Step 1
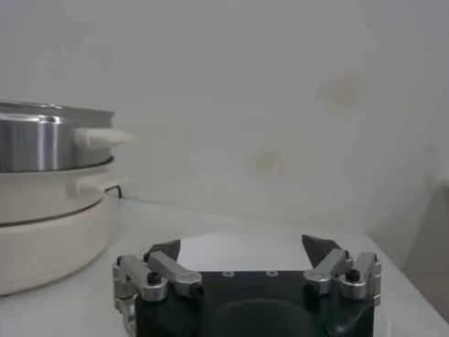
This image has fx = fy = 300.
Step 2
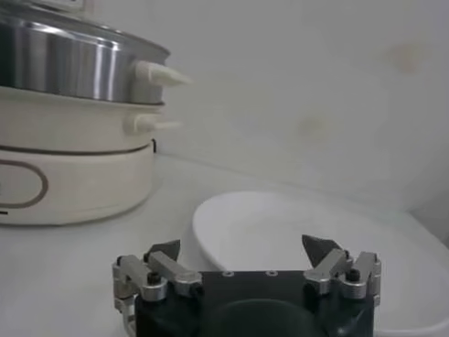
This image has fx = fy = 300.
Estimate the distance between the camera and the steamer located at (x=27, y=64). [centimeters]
28.2 centimeters.

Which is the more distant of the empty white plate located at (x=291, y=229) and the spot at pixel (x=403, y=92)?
The spot at pixel (x=403, y=92).

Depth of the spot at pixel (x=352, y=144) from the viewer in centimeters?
66.9 centimeters.

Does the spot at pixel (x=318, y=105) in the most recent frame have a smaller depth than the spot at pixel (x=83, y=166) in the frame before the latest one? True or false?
False.

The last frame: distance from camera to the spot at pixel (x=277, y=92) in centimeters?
68.7 centimeters.

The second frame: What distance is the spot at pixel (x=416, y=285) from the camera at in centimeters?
33.9 centimeters.

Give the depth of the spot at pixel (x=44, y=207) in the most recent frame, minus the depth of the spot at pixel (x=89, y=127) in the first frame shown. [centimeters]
-5.9 centimeters.

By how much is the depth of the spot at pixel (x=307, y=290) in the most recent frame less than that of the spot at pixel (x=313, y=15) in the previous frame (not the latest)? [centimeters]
51.5 centimeters.

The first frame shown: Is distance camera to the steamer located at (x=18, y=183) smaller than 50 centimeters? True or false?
True.

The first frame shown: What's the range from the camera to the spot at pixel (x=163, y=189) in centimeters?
76.3 centimeters.

